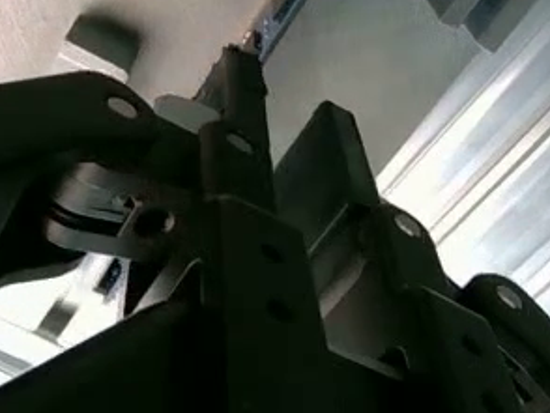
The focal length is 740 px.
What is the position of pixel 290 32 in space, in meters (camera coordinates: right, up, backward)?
(0.004, 0.043, -0.181)

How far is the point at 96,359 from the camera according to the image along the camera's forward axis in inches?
3.01

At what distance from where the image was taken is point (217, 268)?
3.52 inches

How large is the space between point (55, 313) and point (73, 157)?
15.3cm

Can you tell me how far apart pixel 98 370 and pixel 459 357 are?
45mm

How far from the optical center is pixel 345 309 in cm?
12.3

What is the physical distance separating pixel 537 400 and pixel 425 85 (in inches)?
3.89

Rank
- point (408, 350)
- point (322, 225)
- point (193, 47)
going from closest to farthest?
1. point (408, 350)
2. point (322, 225)
3. point (193, 47)

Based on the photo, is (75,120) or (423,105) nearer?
(75,120)

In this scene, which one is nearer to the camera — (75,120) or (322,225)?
(75,120)

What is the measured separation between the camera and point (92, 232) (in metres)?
0.111

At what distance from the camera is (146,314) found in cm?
8.7

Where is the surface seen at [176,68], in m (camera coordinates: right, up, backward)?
(-0.025, 0.035, -0.186)

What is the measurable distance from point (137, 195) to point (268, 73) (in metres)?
0.087

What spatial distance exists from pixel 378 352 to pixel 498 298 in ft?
0.099

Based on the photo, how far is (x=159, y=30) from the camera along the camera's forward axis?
180 millimetres

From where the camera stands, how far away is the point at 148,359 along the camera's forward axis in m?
0.079

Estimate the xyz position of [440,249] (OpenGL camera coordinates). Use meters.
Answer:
(0.049, -0.013, -0.225)

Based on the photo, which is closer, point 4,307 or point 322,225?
point 322,225

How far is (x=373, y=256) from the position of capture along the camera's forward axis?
11.9 centimetres

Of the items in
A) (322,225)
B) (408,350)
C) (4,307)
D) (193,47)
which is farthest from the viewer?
(4,307)

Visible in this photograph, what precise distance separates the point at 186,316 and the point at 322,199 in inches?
2.11

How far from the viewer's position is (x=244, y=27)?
0.180m
